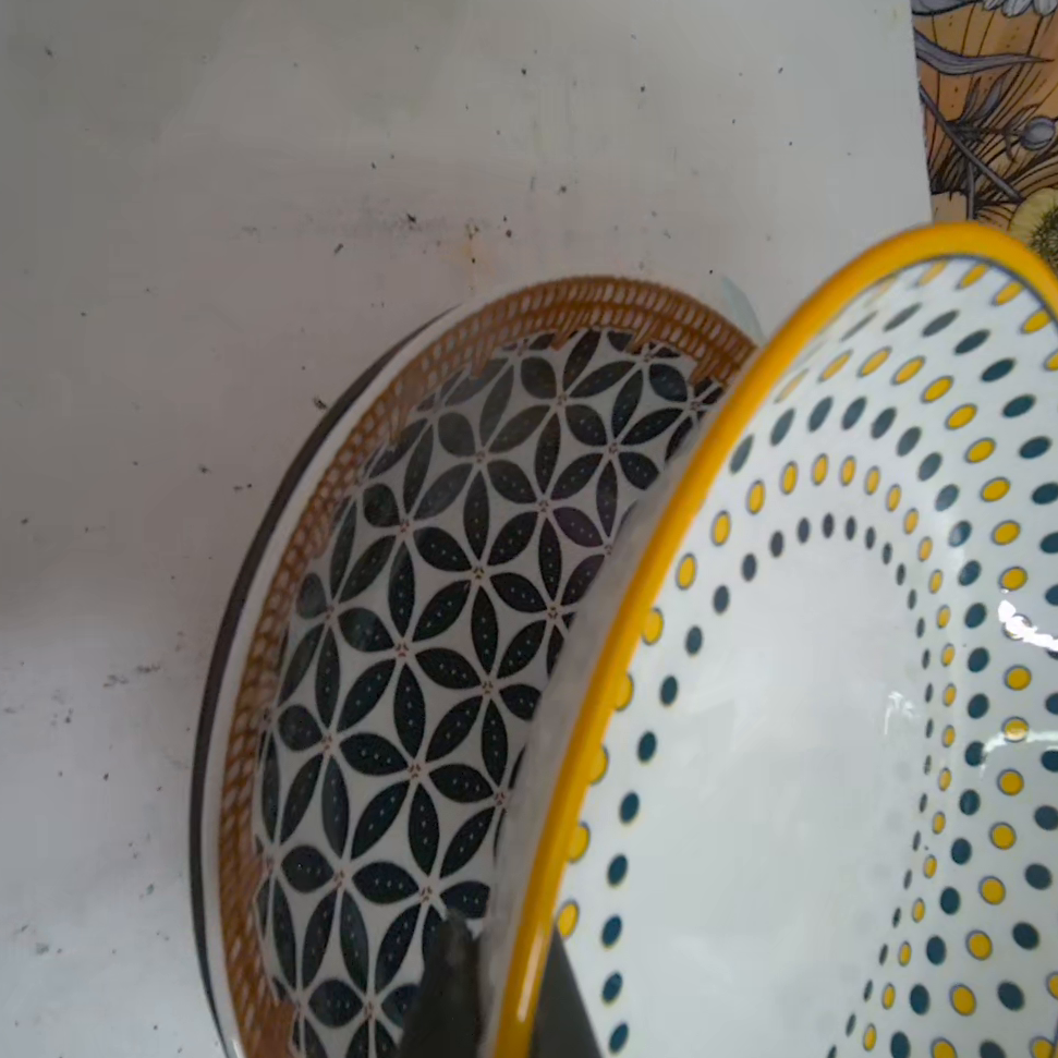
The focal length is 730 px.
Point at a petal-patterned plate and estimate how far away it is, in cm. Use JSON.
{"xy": [390, 544], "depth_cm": 15.7}
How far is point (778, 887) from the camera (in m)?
0.16
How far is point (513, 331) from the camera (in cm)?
15.6
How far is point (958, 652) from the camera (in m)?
0.19
